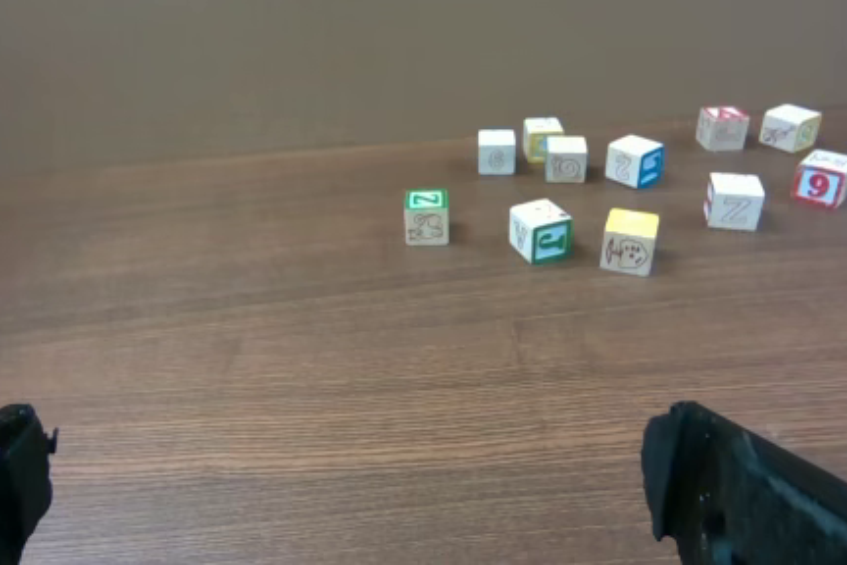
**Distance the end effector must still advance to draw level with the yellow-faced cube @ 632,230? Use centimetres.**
28.2 cm

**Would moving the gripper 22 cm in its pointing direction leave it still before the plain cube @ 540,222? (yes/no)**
yes

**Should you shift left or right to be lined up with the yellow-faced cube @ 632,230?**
right

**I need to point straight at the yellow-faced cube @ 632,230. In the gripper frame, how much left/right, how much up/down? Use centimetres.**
right 17.3 cm / down 11.2 cm

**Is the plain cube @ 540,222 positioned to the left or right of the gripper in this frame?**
right

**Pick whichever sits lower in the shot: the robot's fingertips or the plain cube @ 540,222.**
the robot's fingertips

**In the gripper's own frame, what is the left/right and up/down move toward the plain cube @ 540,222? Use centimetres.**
right 12.0 cm / down 11.6 cm

